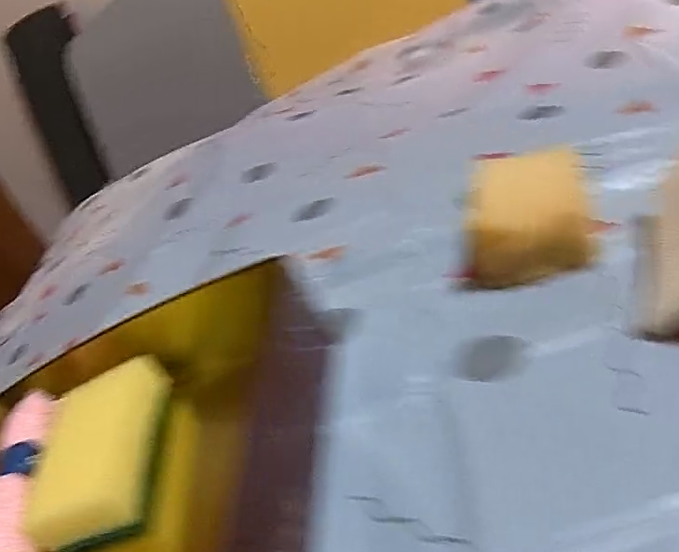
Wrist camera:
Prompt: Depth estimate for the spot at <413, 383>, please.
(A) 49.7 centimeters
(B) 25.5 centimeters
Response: B

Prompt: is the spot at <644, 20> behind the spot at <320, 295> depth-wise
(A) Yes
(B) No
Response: A

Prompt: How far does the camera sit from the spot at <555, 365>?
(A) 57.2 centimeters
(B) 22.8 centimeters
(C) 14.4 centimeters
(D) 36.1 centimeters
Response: B

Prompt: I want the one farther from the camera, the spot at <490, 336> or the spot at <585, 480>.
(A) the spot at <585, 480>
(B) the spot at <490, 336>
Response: B

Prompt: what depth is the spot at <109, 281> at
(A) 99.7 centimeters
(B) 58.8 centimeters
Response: B

